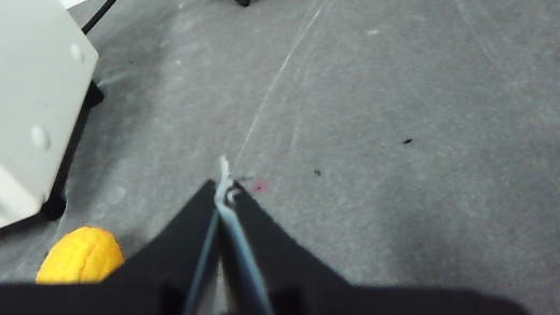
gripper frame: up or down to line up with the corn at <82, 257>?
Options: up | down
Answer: down
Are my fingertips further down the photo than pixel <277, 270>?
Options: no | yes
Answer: no
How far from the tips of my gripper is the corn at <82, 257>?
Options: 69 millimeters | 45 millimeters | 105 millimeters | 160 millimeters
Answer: 160 millimeters
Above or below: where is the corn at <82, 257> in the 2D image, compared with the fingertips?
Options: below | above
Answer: below
